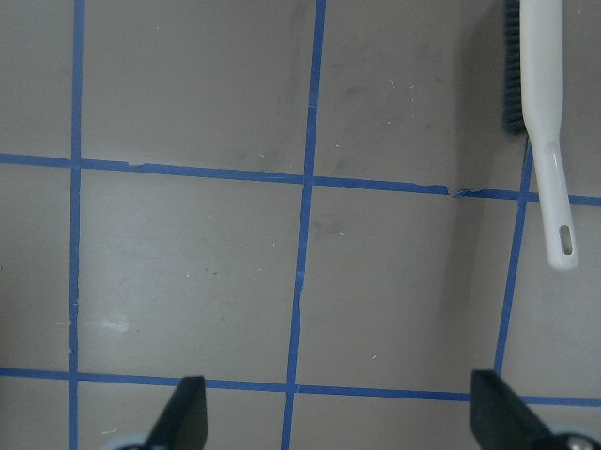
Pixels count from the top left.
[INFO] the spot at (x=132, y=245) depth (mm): 470
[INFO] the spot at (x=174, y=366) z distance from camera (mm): 492
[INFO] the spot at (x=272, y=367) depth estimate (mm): 496
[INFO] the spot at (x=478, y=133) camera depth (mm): 464
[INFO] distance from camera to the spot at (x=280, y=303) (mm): 485
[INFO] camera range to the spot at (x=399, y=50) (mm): 449
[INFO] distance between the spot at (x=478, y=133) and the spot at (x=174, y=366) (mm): 421
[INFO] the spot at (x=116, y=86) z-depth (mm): 444
